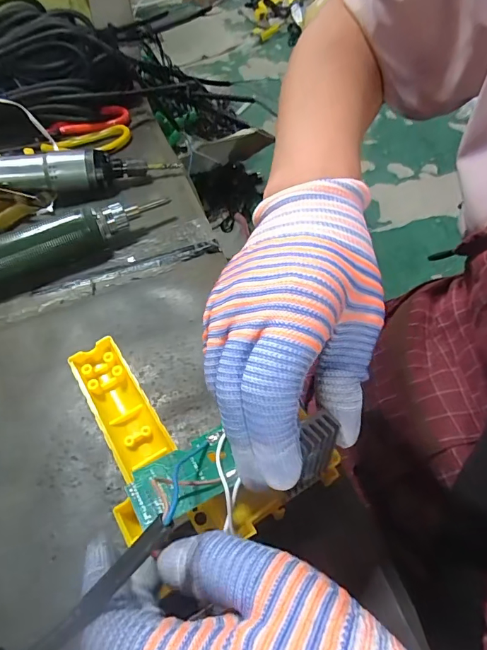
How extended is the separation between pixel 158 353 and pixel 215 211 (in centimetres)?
137.5

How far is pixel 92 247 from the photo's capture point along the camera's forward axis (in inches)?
14.15

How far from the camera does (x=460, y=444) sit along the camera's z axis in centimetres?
28.4

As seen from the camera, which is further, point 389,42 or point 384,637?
point 389,42

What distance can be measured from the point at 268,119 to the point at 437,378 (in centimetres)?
195.6

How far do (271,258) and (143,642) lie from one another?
151 mm

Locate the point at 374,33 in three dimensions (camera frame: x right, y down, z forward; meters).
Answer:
(0.081, -0.185, 0.277)

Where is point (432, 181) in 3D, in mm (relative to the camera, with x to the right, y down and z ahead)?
(720, -559, 1724)

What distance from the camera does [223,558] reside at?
0.152m

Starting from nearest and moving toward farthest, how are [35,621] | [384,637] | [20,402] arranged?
[384,637], [35,621], [20,402]

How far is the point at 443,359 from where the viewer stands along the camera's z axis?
1.039 ft

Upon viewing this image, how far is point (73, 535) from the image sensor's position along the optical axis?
22.0cm

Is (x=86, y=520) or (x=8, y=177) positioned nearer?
(x=86, y=520)

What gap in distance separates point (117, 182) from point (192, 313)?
8.04 inches

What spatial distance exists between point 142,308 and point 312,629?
249 millimetres

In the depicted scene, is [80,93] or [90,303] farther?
[80,93]

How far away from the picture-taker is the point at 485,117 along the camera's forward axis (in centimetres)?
24.2

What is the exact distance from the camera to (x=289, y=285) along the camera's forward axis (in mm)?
166

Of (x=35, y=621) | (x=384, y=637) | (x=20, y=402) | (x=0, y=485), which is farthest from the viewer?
(x=20, y=402)

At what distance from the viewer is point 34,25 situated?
18.28 inches

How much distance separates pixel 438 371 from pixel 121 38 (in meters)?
0.561

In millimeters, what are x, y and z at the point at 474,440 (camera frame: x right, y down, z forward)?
(148, 76, 289)

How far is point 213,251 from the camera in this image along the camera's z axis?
36.8cm
